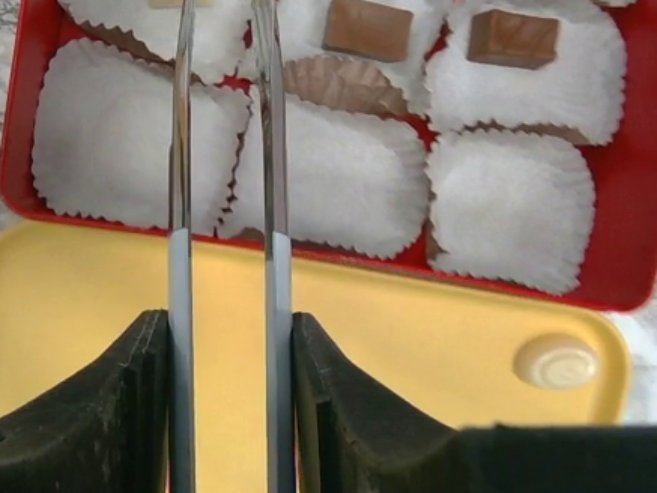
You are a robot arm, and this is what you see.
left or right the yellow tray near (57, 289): Left
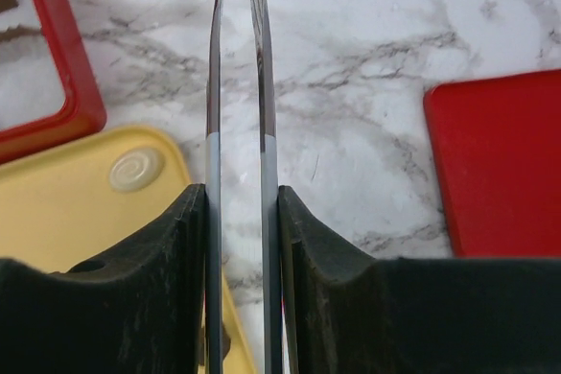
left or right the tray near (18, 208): Left
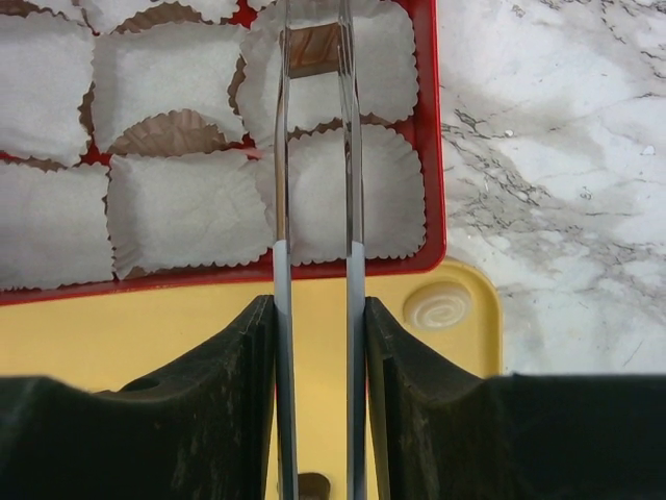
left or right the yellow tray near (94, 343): Left
